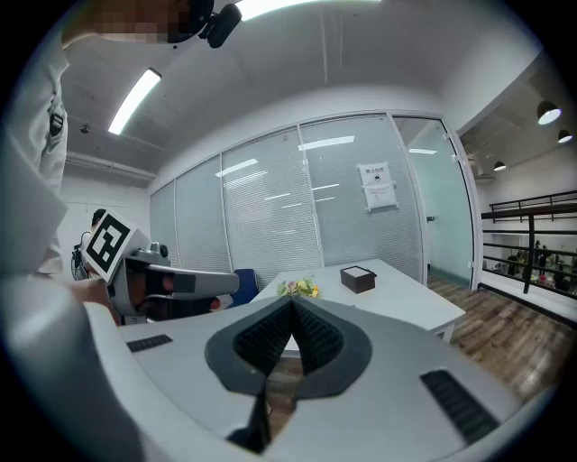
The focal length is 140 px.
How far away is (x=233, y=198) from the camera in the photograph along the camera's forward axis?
5.238ft

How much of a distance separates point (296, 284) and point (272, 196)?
102.0 cm

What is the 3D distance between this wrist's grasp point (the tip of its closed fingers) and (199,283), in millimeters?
88

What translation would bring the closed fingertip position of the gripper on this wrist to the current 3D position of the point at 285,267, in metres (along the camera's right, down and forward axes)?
(-0.048, 0.353, 1.327)

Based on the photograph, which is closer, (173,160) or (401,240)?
(401,240)

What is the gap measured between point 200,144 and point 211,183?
2.845 ft

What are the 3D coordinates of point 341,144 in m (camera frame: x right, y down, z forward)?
(0.557, -0.934, 1.303)

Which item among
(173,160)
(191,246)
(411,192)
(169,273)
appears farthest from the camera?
(173,160)

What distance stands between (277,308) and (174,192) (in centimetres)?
279.3

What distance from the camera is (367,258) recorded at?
4.090 ft

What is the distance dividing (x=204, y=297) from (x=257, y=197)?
1493mm

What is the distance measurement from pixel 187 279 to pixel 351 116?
1985mm

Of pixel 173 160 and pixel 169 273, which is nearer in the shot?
pixel 169 273

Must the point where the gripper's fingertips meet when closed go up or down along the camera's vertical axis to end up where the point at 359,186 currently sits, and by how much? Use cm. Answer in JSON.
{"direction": "up", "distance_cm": 49.7}

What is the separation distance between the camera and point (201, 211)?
1727mm

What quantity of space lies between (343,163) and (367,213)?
573 mm

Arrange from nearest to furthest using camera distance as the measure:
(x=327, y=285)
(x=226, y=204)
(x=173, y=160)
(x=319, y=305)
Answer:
1. (x=319, y=305)
2. (x=327, y=285)
3. (x=226, y=204)
4. (x=173, y=160)

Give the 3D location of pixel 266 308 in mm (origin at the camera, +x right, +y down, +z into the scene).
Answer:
(-16, 51, 81)

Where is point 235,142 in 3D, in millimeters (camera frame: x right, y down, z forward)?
(-760, -1219, 1626)

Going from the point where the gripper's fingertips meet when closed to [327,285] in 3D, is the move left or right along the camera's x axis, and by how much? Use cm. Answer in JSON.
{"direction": "right", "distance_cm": 26.0}

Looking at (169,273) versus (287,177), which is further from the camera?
(287,177)

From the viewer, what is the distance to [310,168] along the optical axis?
54.45 inches

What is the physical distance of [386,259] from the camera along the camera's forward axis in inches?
47.25

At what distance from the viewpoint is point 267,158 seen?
150.1cm

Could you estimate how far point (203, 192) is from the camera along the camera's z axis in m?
1.728

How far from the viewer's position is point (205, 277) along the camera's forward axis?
0.125 m

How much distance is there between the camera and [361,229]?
4.143 ft
